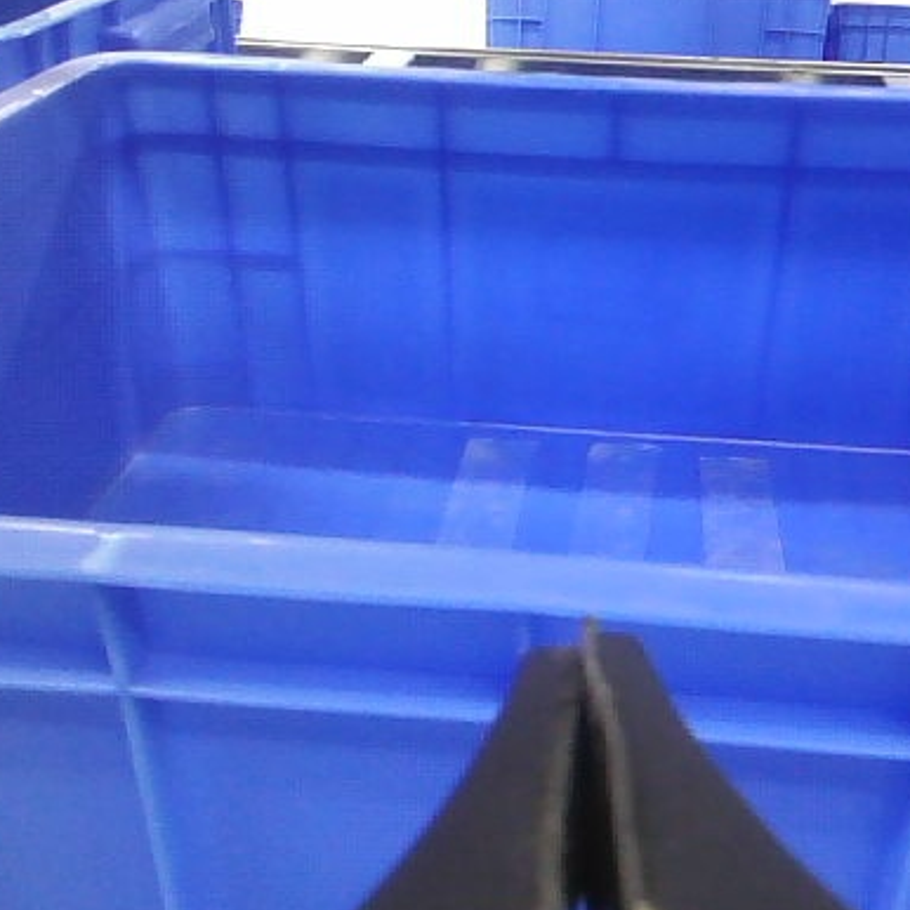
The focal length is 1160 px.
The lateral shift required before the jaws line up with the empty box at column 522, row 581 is 0.4in left.
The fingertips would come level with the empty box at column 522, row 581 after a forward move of 2.5in.
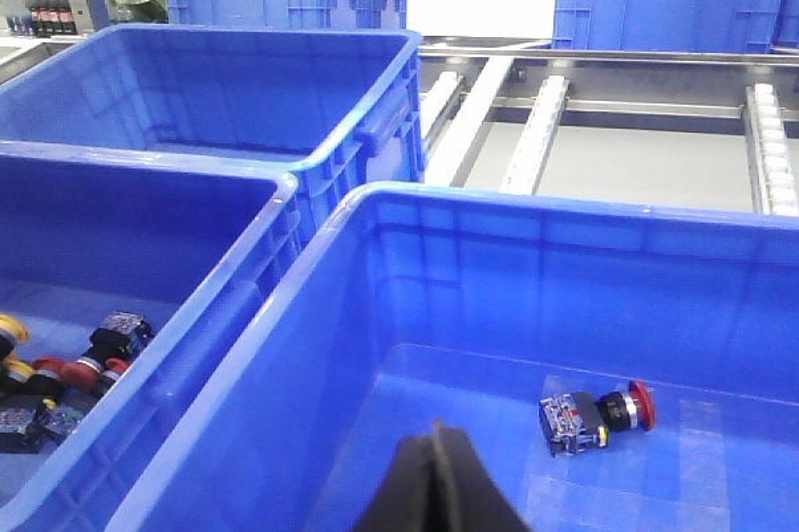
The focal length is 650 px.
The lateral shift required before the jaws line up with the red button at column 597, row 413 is 4.9in right.
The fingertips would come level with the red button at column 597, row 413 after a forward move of 12.7in.
